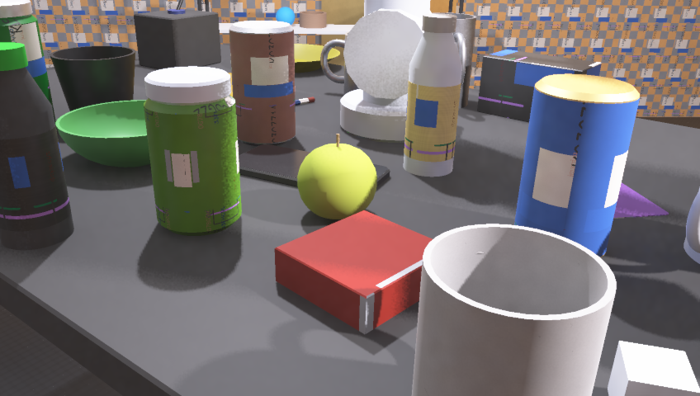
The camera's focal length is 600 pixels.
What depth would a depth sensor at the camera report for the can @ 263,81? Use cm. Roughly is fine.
Close to 61 centimeters.
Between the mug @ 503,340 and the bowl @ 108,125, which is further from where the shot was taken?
Farther: the bowl
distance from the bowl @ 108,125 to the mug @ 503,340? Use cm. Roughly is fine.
Around 53 centimeters.
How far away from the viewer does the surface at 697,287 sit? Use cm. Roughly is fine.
About 40 centimeters.
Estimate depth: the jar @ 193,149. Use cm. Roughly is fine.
It's about 42 centimeters away.
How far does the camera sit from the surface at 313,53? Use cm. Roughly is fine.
About 106 centimeters.
